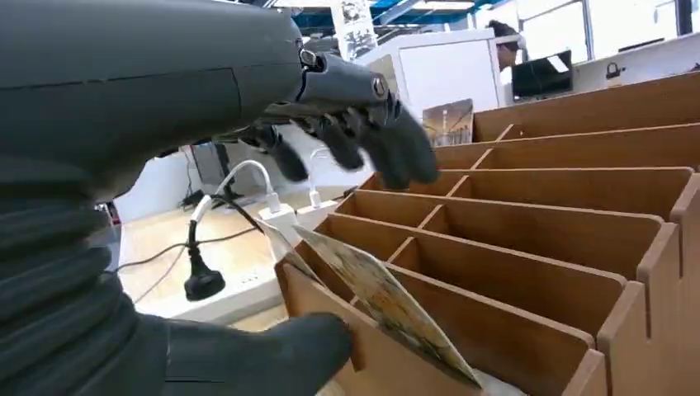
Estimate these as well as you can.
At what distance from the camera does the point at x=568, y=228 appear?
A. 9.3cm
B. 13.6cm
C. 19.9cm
B
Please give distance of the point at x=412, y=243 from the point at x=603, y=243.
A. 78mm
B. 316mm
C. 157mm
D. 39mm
A
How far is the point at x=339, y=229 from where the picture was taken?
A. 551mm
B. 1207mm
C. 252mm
C
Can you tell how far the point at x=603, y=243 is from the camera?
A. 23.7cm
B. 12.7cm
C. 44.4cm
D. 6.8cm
B
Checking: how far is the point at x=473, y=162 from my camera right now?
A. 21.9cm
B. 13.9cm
A
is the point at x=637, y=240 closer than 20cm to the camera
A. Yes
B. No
A
